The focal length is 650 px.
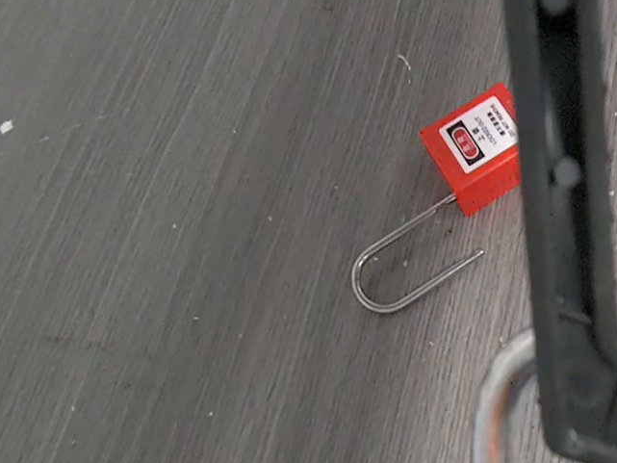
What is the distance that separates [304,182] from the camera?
34.7 centimetres

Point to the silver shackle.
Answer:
(493, 438)

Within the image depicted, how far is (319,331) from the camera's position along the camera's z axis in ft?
1.00

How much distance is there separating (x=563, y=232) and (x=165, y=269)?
300 mm

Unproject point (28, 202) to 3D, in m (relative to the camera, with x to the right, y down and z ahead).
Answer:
(-0.127, -0.009, 0.409)

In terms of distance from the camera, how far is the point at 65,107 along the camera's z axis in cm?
43.4

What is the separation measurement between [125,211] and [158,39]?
0.340ft

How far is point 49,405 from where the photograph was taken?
1.123 feet

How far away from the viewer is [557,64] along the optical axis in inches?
2.50

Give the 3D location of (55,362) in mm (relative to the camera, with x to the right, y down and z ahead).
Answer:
(-104, 58, 352)

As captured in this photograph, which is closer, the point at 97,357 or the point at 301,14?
the point at 97,357

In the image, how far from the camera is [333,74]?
37.4cm

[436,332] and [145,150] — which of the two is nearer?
[436,332]

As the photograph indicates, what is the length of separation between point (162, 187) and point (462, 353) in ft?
0.59

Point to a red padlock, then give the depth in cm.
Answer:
(471, 146), 29.2 cm

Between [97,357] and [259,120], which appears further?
[259,120]

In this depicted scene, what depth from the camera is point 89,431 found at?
327mm

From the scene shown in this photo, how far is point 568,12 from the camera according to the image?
0.201 feet

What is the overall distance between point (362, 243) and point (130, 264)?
0.11m
